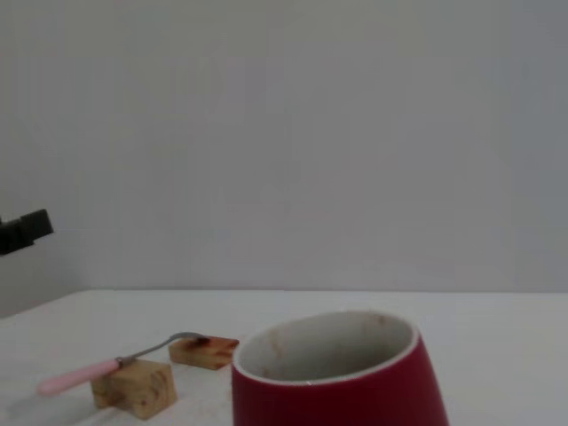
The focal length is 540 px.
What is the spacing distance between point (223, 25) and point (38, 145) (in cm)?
32.4

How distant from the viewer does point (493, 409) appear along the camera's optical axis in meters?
0.341

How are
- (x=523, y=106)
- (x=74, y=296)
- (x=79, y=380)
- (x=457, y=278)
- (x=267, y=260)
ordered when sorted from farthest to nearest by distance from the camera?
(x=74, y=296), (x=267, y=260), (x=457, y=278), (x=523, y=106), (x=79, y=380)

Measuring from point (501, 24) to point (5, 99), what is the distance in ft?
2.009

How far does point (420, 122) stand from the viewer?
50.3 cm

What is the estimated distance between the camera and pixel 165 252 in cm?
67.3

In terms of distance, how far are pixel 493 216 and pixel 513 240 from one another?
1.12 inches

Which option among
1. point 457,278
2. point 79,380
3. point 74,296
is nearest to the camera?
point 79,380

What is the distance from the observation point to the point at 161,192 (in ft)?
2.138

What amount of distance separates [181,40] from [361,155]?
232 mm

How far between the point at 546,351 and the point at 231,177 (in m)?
0.357

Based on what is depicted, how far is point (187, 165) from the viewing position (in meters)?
0.626

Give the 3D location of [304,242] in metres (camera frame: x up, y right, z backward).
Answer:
(-0.031, 0.016, -0.592)

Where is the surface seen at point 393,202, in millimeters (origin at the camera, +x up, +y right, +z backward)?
(12, 104, -538)

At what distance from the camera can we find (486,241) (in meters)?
0.514

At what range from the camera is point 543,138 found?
1.526 feet

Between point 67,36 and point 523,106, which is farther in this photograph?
point 67,36

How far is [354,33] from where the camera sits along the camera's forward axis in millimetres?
502

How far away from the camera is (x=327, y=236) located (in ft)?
1.899

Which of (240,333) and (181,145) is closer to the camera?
(240,333)

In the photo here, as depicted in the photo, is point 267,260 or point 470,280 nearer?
point 470,280

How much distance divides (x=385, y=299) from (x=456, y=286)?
0.233 ft

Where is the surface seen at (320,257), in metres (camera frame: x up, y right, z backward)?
(-0.048, 0.034, -0.589)
